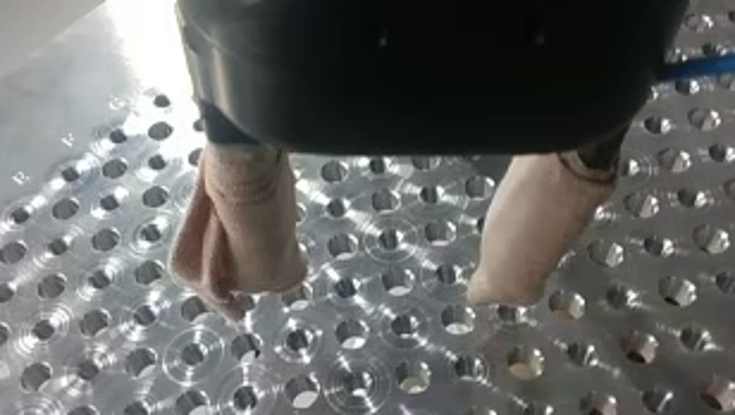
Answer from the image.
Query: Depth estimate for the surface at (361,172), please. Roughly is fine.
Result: Roughly 0.22 m
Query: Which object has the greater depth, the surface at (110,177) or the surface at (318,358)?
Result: The surface at (110,177)
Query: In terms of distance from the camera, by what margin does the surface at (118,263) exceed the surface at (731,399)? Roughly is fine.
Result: Roughly 0.04 m
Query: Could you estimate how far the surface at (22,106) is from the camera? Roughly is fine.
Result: Roughly 0.26 m
